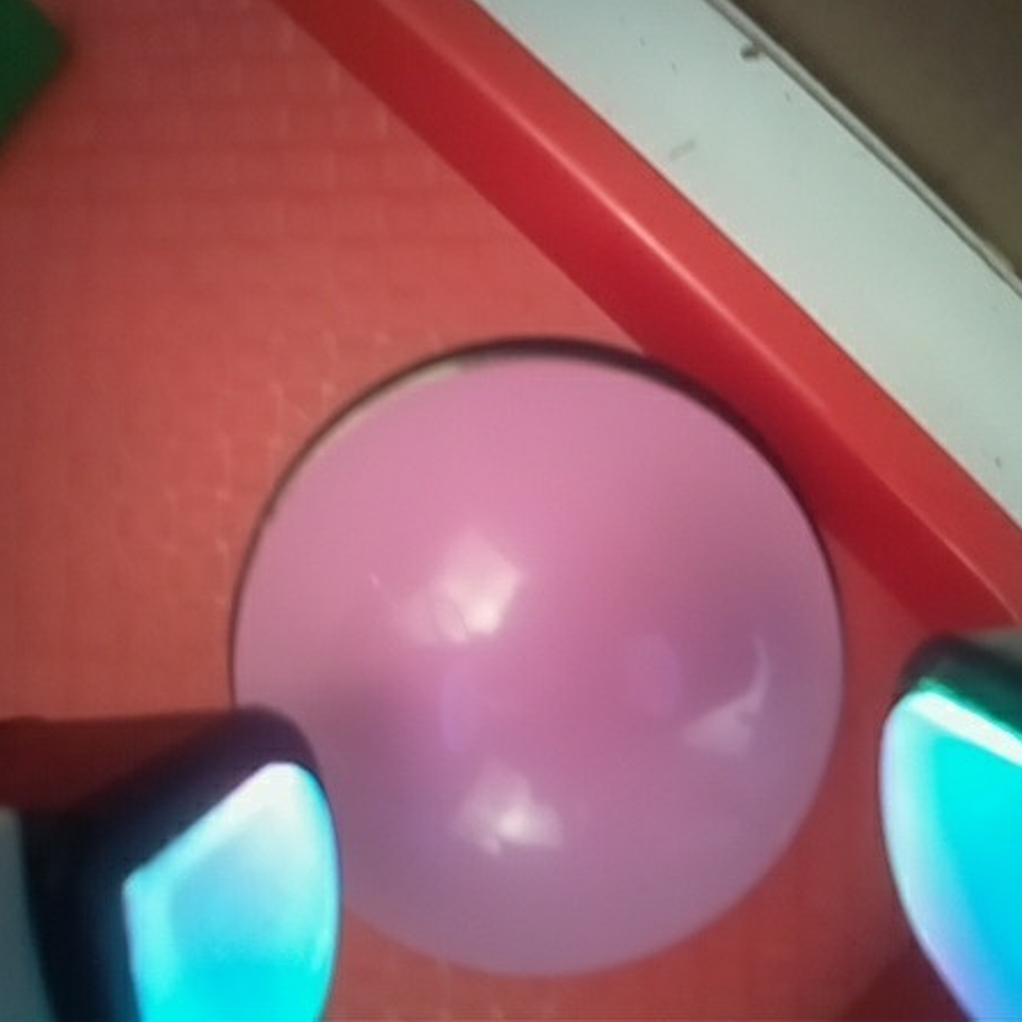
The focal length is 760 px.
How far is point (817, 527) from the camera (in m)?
0.122
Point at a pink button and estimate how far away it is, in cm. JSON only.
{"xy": [536, 659], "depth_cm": 8.2}
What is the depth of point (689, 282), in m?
0.105
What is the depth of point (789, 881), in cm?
11.9
